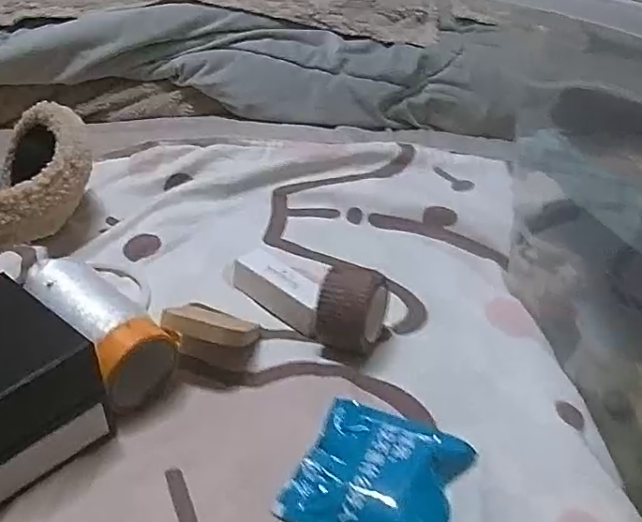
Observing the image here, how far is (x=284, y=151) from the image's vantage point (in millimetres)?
456

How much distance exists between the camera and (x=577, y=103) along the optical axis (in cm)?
25.6

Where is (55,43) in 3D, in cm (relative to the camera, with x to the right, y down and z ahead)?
(-34.0, -31.3, 68.4)

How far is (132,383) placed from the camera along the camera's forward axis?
0.24 m

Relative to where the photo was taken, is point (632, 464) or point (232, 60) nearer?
point (632, 464)

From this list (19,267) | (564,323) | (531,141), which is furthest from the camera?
(19,267)

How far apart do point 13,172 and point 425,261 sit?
1.079ft

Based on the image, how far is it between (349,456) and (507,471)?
6.8cm

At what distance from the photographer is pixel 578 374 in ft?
0.91

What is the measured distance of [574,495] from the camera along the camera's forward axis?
0.21 m

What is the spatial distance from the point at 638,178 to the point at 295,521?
19.4 centimetres

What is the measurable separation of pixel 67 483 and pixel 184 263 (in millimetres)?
177

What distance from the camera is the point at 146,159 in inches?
17.32

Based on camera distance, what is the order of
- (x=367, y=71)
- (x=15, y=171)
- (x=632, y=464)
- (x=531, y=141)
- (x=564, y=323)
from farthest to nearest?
(x=367, y=71) → (x=15, y=171) → (x=531, y=141) → (x=564, y=323) → (x=632, y=464)

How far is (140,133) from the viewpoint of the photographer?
2.209ft

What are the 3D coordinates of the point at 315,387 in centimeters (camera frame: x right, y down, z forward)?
(-0.3, 5.9, 26.5)

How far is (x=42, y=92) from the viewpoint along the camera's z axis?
2.397ft

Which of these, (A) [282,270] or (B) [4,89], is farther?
(B) [4,89]

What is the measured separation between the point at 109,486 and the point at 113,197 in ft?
0.87

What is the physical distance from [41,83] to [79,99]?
6.1 centimetres

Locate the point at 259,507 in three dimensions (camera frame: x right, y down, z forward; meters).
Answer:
(-0.023, 0.090, 0.199)

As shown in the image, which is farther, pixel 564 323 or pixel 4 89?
pixel 4 89

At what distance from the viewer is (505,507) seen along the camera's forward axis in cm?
20.2
